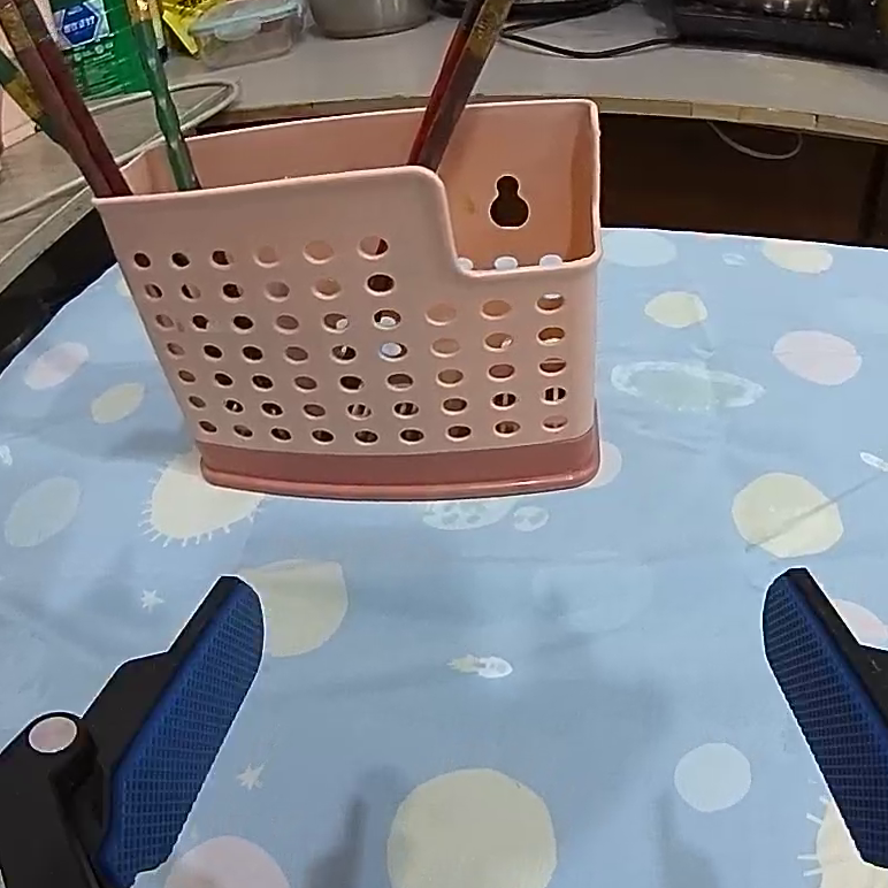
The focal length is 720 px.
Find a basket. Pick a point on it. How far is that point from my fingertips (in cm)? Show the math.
Where the fingertips would meet: at (521, 594), depth ≈ 12.9 cm
Basket: at (373, 327), depth ≈ 24.7 cm
Ahead = object depth − fingertip depth = 24.7 − 12.9 = 11.8 cm
Right of the fingertips ≈ -5.1 cm
Down from the fingertips ≈ -6.1 cm
Distance = √(ahead² + right² + down²) = √(11.8² + (-5.1)² + (-6.1)²) = 14.2 cm
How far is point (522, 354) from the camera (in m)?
0.259
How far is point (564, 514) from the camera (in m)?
0.288
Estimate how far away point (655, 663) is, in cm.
23.3
